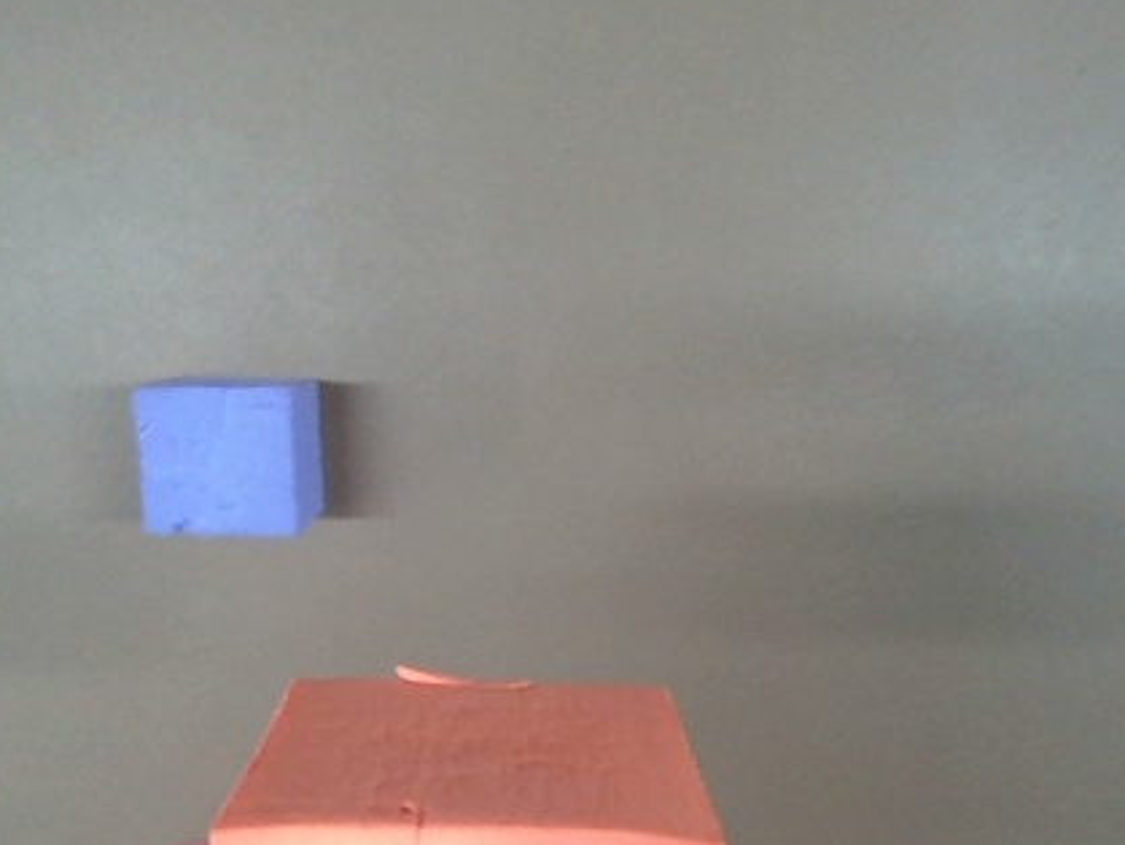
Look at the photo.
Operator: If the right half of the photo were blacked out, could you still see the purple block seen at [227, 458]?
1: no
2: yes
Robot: 2
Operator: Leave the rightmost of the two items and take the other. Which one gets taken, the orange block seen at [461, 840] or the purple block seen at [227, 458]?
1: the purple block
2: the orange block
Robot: 1
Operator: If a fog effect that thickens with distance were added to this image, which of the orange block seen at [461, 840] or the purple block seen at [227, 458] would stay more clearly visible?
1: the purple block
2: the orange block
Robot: 2
